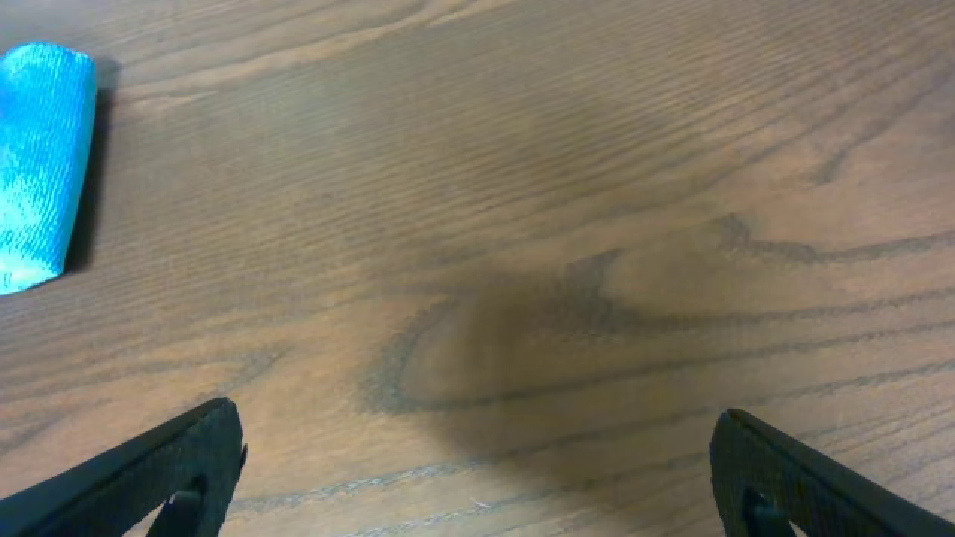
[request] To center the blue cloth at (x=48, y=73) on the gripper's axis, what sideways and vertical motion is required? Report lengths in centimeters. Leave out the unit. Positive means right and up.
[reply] -25.0, 5.7
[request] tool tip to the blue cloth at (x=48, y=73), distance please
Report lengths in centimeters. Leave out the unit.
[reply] 34.3
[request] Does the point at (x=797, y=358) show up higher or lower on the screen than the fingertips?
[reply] higher
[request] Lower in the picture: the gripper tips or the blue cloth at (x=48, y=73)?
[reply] the gripper tips
